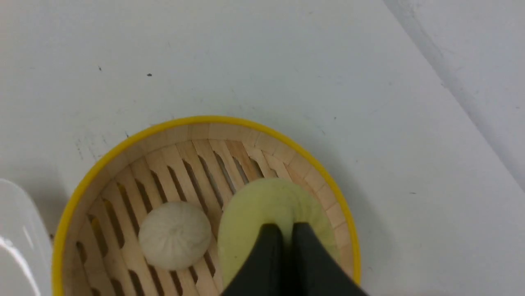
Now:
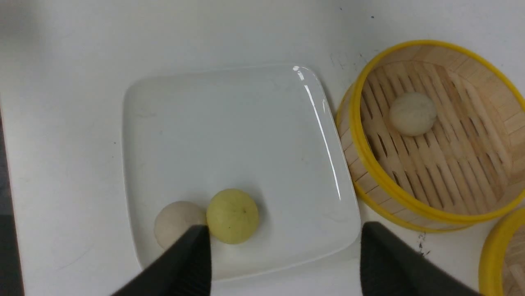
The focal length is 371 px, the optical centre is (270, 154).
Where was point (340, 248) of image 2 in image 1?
out of view
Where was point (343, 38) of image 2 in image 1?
[104, 113]
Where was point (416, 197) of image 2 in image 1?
out of view
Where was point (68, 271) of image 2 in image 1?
out of view
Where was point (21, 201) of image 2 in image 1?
out of view
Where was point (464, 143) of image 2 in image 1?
hidden
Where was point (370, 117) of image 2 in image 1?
[119, 245]
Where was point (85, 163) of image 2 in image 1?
out of view
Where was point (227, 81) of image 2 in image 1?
out of view
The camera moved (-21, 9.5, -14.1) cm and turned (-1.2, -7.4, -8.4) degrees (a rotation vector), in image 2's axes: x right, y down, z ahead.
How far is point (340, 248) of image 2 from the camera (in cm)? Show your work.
Same point in image 1: out of view, so can't triangulate
Depth by eye ~ 39.6 cm
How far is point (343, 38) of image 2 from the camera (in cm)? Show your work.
Same point in image 1: (104, 113)
Lens distortion: small
Without the rotation = (104, 113) rotated by (1.2, 7.4, 8.4) degrees = (166, 88)
Parallax in x = 166 - 343 = -177 px
Pixels from centre = 166 - 270 = -104 px
Depth = (focal length * move right - pixels from centre * move ahead) / parallax = (371 * (-21) - (-104) * (-14.1)) / (-177) = (-7791 - 1466.4) / (-177) = -9257.4 / (-177) = 52.3 cm
